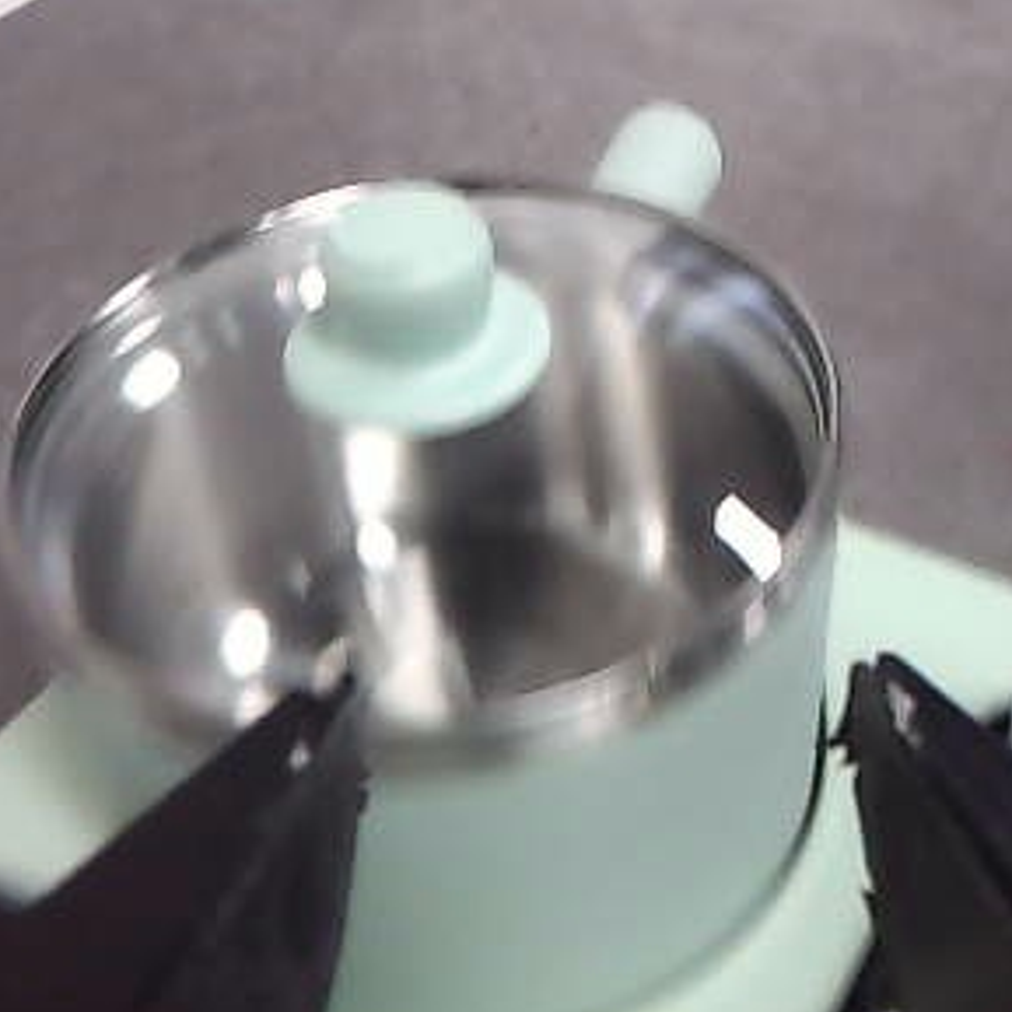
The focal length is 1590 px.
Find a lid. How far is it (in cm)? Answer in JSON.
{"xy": [460, 407], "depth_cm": 28.0}
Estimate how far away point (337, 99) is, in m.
0.695
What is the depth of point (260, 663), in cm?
29.3
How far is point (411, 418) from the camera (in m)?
0.279
